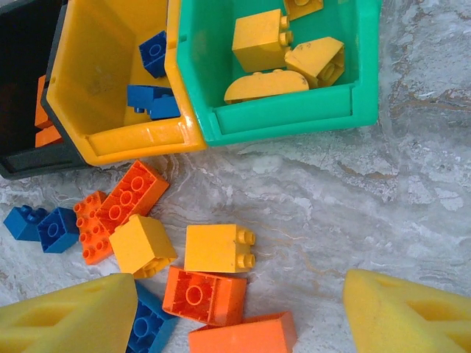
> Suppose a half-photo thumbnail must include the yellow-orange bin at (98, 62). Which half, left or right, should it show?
Left
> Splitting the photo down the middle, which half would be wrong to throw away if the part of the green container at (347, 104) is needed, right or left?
Right
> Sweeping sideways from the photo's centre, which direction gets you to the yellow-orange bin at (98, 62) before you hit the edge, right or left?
Left
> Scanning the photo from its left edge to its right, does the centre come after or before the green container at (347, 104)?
Before
